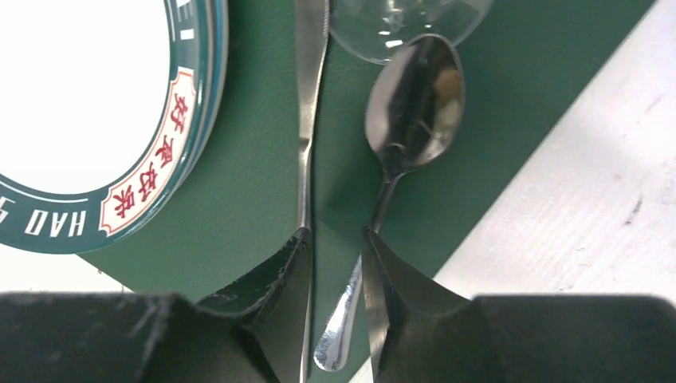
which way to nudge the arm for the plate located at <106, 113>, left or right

left

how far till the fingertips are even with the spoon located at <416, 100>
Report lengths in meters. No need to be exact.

0.02m

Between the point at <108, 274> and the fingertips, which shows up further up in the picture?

the fingertips

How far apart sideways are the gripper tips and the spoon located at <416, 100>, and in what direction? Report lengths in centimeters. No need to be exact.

3cm to the right

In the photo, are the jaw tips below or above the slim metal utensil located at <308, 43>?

below

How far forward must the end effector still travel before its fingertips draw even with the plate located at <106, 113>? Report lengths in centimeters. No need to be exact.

5cm

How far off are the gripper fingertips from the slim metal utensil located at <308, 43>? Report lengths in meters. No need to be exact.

0.08m

